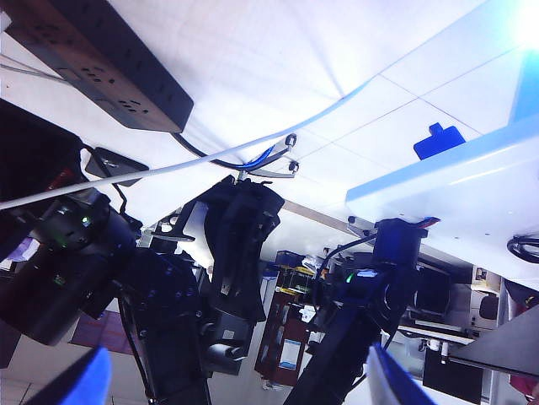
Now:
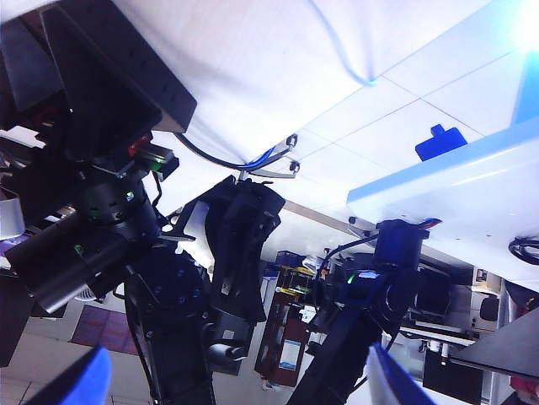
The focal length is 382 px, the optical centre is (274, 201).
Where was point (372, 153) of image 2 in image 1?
[371, 152]
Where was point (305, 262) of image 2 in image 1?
[304, 262]
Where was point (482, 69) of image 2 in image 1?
[480, 68]
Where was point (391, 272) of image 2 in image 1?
[389, 272]
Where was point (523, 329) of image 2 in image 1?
[522, 327]
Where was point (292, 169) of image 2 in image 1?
[291, 168]
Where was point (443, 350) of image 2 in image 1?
[443, 349]
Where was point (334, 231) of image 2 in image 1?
[334, 231]
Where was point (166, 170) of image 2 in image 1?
moved
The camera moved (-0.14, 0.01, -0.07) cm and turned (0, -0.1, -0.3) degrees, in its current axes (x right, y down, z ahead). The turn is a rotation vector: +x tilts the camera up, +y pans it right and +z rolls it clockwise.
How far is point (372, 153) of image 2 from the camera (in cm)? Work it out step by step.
In image 1: (371, 152)
Lens distortion: small
With the camera's turn undone = (371, 152) rotated by (0, 0.1, 0.3) degrees = (372, 152)
Parallax in y = 152 − 153 = -1 px, too small to triangulate
Depth ≈ 209.9 cm
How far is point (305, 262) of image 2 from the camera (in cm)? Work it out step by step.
In image 1: (304, 262)
Lens distortion: small
With the camera's turn undone = (304, 262) rotated by (0, 0.1, 0.3) degrees = (304, 262)
Parallax in x = 304 − 305 = -1 px, too small to triangulate
Depth ≈ 565.4 cm
